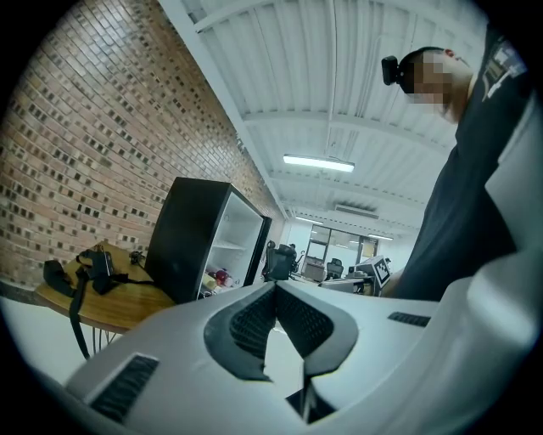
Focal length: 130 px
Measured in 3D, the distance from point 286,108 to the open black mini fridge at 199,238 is 89.2 inches.
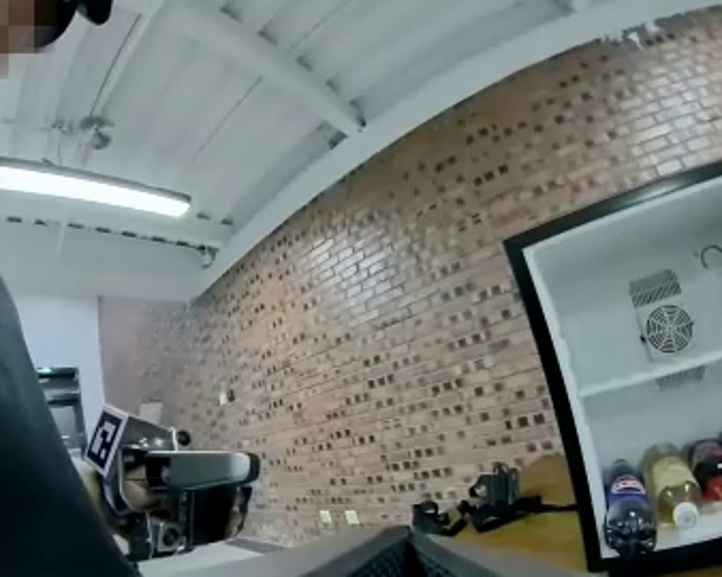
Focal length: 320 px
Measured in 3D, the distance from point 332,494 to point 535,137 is 102.1 inches.
